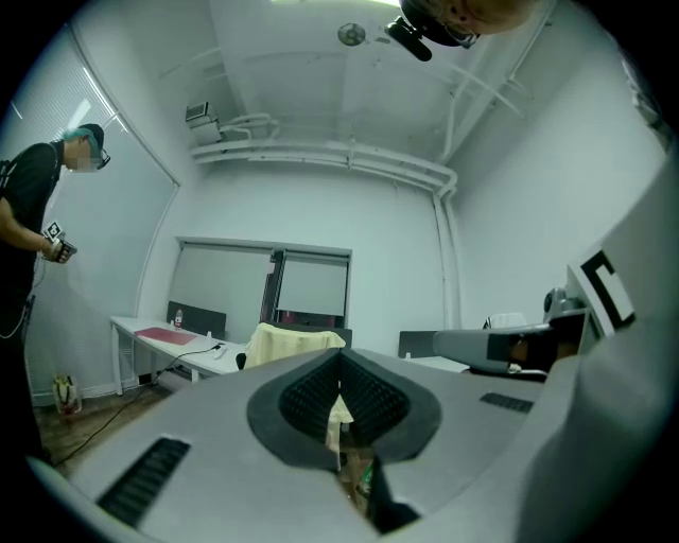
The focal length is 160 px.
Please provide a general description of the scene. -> The photo shows a room with pale walls, exposed white pipes near the ceiling and white tables along the sides. A person in dark clothing and a cap stands on the left holding a device, while part of another person's head appears at the top. A grey surface with a dark, textured gripper fills the foreground.
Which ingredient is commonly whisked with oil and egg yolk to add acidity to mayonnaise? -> Lemon juice or vinegar
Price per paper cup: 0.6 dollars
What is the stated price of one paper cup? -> The stated price of one paper cup is 0.6 dollars.
Am I right that point x=227, y=215 is closer to the camera than the yellow garment at x=293, y=345, or not? -> Nope.
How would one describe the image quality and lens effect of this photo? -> Slightly soft, with strong fisheye distortion
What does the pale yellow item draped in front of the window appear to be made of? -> Fabric
